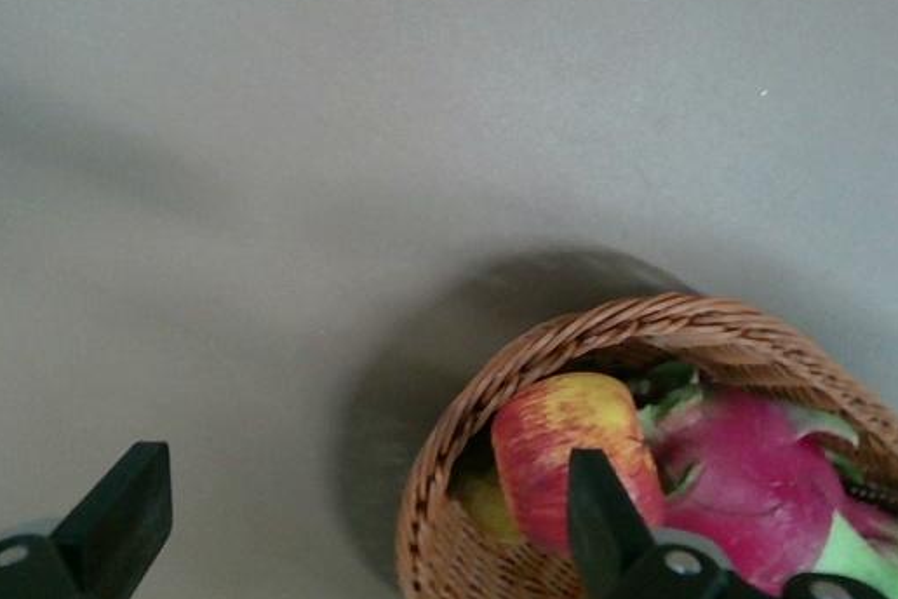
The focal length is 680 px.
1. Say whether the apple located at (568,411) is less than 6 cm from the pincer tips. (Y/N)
N.
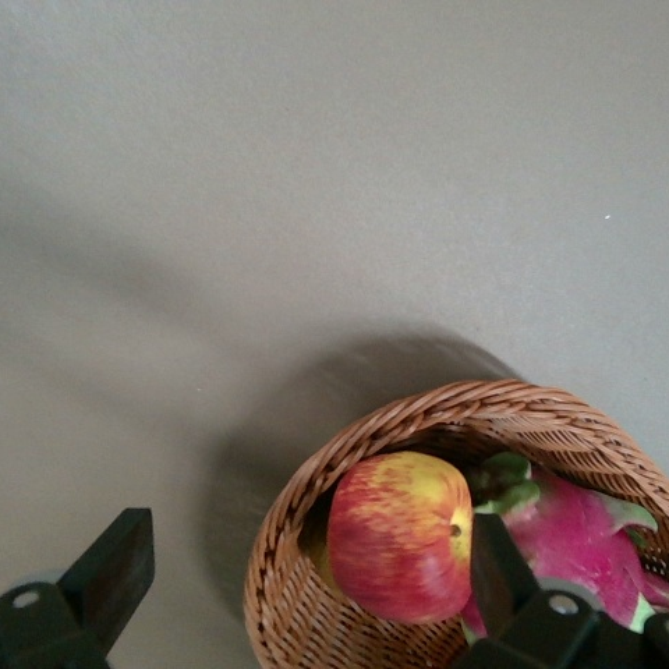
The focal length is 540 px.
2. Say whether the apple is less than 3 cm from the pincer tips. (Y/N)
N.
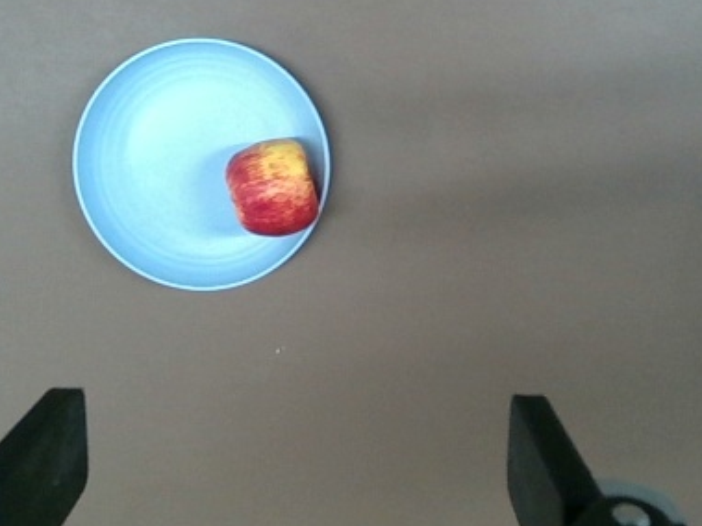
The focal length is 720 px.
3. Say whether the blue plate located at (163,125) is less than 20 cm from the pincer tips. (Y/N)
N.
